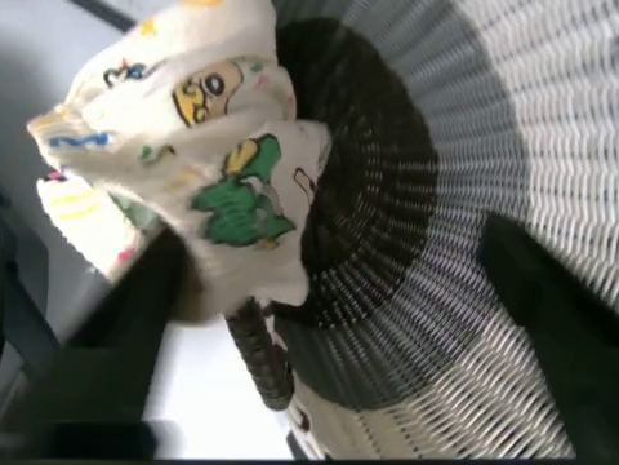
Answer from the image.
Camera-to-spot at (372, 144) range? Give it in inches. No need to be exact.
24in
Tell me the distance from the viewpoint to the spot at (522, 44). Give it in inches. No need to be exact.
13in
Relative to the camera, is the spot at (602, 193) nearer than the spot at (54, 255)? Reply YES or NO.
YES
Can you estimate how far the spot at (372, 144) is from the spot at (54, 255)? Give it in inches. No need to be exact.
19in
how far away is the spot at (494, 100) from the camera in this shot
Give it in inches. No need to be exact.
16in
